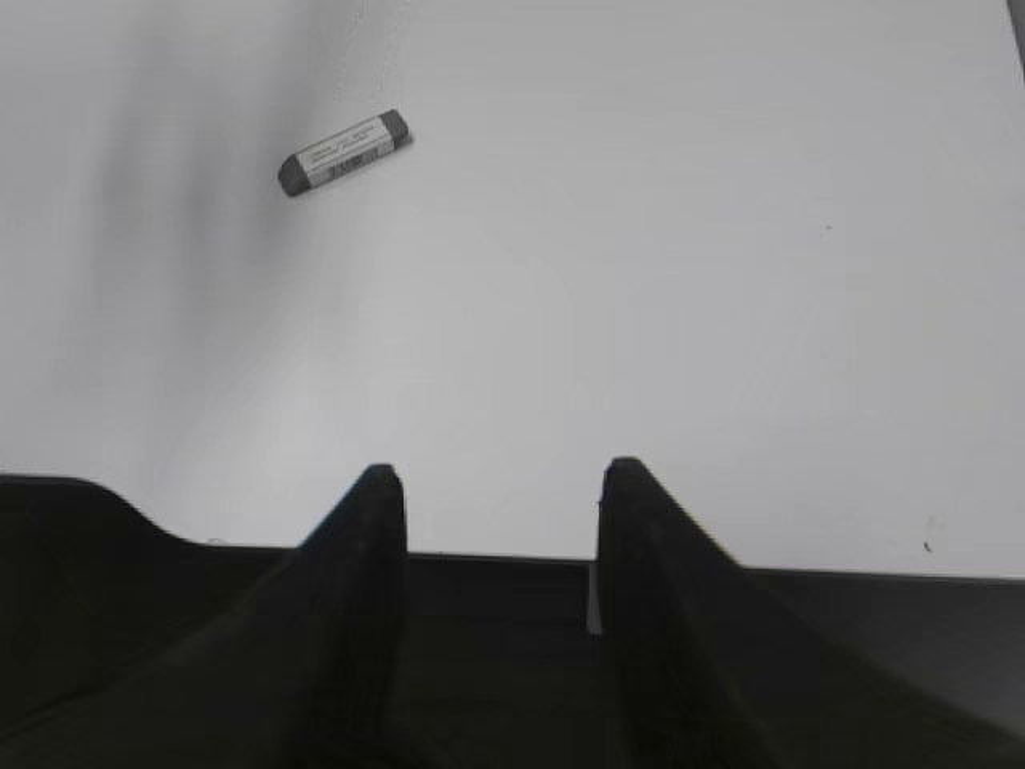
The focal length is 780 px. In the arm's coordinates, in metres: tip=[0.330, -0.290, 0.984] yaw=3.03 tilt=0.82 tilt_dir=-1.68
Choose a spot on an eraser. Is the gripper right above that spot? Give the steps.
Eraser: pixel (345, 152)
Where the gripper would land: (502, 616)
Offset right in the image: about -0.071 m
Offset up in the image: about 0.206 m
Image right, in the arm's axes = (cos(yaw), sin(yaw)) = (cos(3.03), sin(3.03)) = (-0.994, 0.111)
Image up, in the arm's axes = (-sin(yaw), cos(yaw)) = (-0.111, -0.994)
Move = offset right * image right + offset up * image up = -0.071 * (-0.994, 0.111) + 0.206 * (-0.111, -0.994) = (0.048, -0.213) m
Target = tip + move = (0.330, -0.290) + (0.048, -0.213) = (0.378, -0.503) m
Length of the move = sqrt(0.048^2 + (-0.213)^2) = 0.218 m
Lined up (within 0.02 m)? 0.218 >= 0.02, so no
